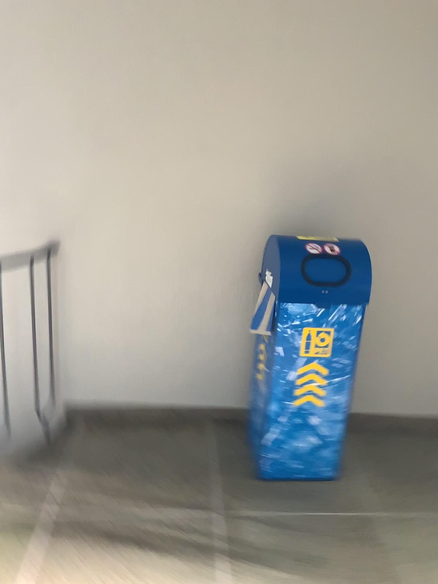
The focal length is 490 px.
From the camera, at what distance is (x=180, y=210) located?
233 centimetres

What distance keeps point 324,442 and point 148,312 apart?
3.41ft

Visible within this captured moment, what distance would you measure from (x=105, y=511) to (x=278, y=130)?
1.81m

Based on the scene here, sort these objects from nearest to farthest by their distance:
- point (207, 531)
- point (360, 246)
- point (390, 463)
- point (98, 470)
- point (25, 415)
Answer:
point (207, 531) < point (360, 246) < point (98, 470) < point (390, 463) < point (25, 415)

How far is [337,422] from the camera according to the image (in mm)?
2131

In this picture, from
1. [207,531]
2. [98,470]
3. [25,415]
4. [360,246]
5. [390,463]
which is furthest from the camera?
[25,415]

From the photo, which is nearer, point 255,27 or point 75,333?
point 255,27

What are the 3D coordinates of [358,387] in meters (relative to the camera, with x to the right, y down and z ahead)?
(0.75, 0.53, 2.66)

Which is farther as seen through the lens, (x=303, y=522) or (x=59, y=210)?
(x=59, y=210)

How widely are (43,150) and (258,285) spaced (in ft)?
3.88

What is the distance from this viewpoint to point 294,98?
221 cm

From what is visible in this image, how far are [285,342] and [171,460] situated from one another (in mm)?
835

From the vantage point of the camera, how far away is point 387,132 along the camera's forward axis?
229 centimetres

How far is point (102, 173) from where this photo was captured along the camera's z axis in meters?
2.25

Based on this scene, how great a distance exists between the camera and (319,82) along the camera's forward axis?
220 centimetres

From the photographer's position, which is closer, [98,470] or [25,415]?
[98,470]

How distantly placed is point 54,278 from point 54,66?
0.95m

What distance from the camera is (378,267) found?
2.47 m

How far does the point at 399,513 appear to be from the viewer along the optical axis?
2033 millimetres

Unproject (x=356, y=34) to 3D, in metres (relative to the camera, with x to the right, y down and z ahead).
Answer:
(0.60, -1.13, 2.15)

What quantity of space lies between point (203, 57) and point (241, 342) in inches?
53.9

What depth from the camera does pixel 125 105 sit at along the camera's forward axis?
2.17 m

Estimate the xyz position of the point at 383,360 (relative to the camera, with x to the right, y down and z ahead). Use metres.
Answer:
(0.87, 0.38, 2.62)
